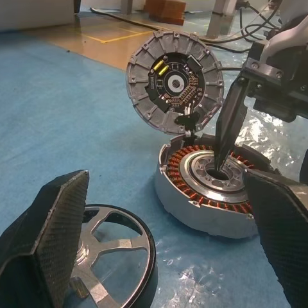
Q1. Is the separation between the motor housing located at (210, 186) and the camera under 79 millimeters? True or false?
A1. False.

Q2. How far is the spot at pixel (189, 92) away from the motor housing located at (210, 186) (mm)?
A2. 97 millimeters.

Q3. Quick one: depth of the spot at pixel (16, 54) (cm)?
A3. 41.6 centimeters.

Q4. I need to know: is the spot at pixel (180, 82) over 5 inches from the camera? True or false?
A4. True.

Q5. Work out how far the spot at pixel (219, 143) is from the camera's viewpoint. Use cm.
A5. 19.9 centimeters.

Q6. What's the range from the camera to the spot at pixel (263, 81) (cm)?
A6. 19.3 centimeters.

